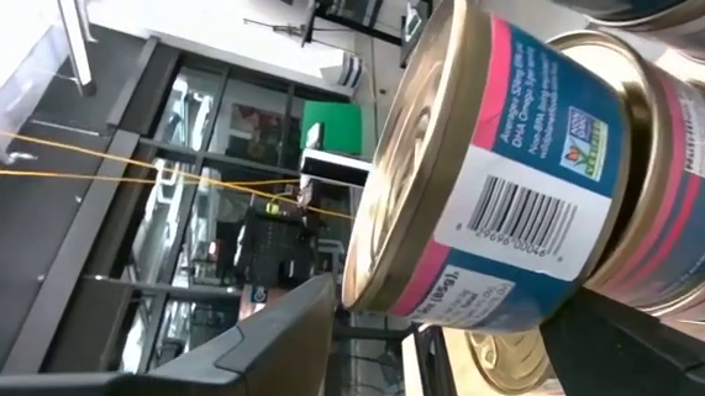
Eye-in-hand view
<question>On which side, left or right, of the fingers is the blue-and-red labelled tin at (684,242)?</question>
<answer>Easy: right.</answer>
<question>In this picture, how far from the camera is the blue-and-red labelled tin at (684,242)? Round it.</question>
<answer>4 inches, roughly.</answer>
